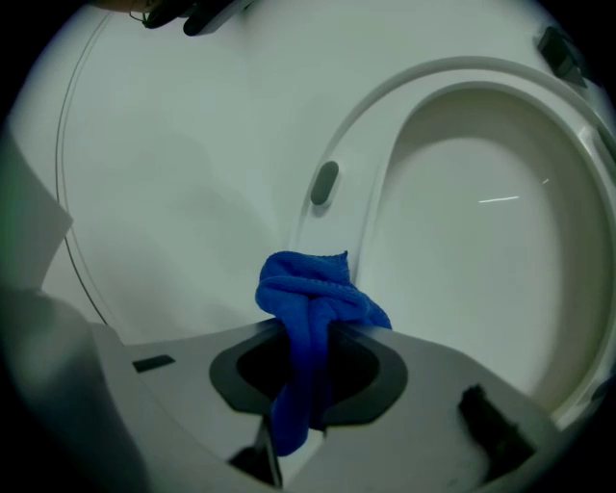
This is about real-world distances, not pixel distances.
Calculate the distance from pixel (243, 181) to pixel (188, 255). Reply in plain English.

As the crow flies, pixel (243, 181) to pixel (188, 255) is 33.6 cm.

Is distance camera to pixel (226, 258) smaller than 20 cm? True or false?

False

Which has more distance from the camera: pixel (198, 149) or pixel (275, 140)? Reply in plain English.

Ranking pixel (275, 140) and pixel (198, 149) by depth, the farther comes out as pixel (275, 140).

